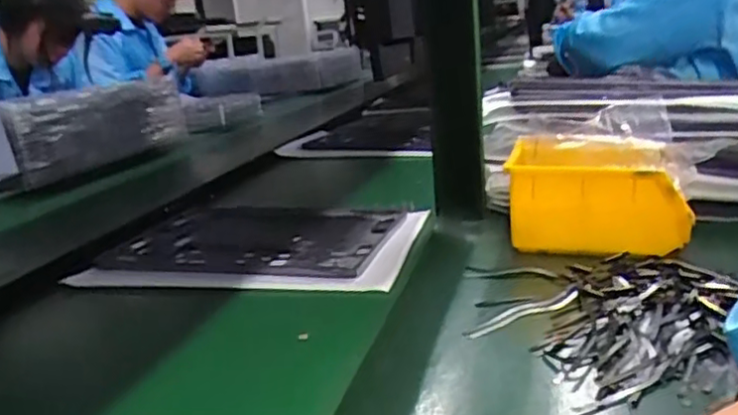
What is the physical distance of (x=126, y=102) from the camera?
1.074 m

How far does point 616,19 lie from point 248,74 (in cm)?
103.0

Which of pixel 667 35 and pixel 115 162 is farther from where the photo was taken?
pixel 667 35

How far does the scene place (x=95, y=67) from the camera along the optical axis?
1.692 m

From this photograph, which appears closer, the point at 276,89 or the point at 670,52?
the point at 670,52

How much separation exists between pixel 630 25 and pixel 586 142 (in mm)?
723

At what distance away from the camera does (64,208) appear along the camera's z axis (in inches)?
34.82

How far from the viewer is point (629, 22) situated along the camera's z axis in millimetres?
1174

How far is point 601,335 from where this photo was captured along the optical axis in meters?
0.397

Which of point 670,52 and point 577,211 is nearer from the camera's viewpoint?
point 577,211

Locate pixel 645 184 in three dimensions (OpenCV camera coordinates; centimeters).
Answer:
(20.3, -1.7, 49.3)

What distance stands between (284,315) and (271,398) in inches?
3.72

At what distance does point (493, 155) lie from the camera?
0.638 metres

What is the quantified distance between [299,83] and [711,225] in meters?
1.388

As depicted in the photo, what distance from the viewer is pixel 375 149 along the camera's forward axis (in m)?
1.008

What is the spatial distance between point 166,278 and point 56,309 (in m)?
0.087

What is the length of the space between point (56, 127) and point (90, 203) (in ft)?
0.379

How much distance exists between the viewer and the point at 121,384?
1.602 feet

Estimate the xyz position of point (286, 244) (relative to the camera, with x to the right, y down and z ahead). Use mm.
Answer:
(-76, 34, 614)

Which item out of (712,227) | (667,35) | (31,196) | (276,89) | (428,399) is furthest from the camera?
(276,89)

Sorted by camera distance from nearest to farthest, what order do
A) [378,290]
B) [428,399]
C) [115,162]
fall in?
[428,399] < [378,290] < [115,162]

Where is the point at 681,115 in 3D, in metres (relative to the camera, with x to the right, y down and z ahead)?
(0.259, -0.076, 0.555)

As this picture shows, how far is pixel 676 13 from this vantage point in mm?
1134
